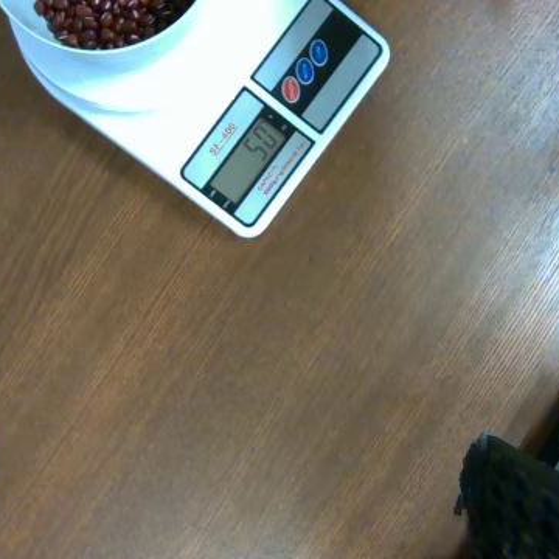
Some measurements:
Query: For the scale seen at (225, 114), what's the left/right correction for the gripper?
Result: 0.6 centimeters left
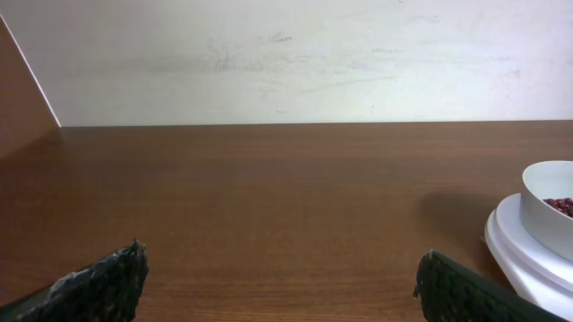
Query: For the bowl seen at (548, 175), what's the left/right correction for the gripper?
Result: 27.1 centimeters right
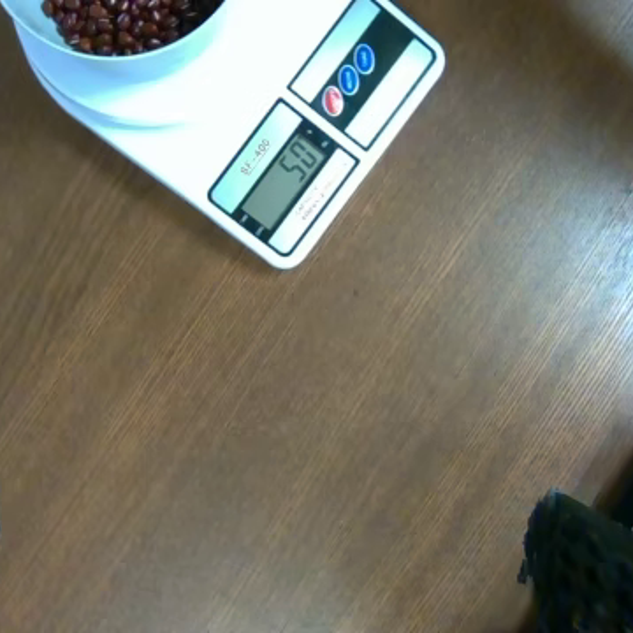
Query: For the scale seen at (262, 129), what's the left/right correction for the gripper?
Result: 0.4 centimeters left
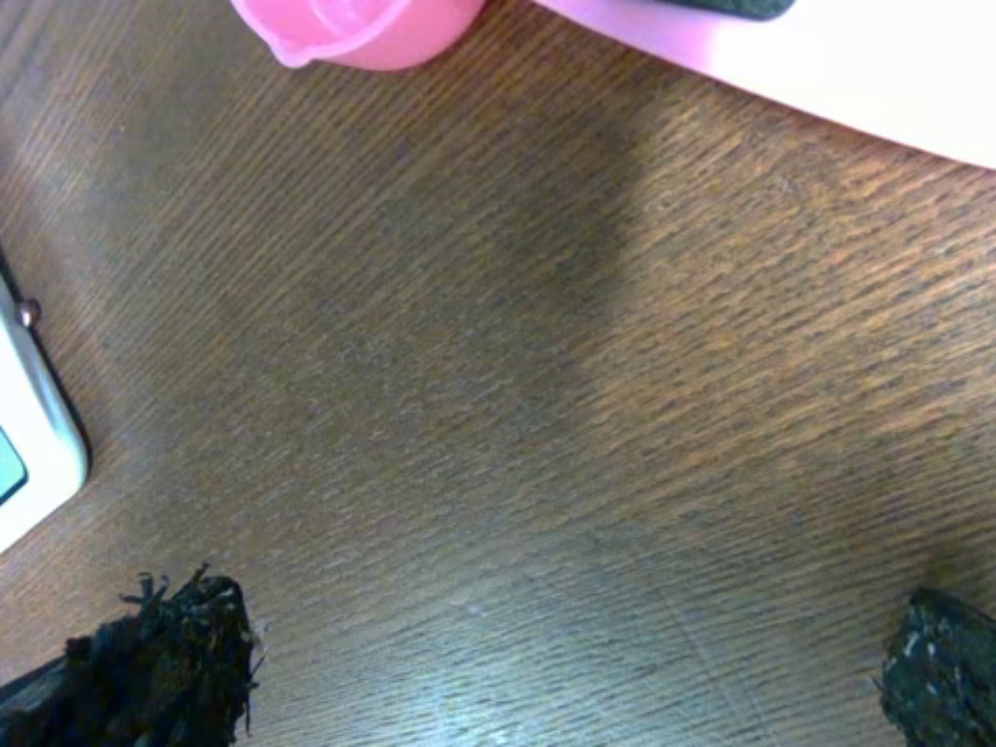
Query: For the scale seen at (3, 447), what's the left/right correction for the gripper?
Result: 16.1 centimeters left
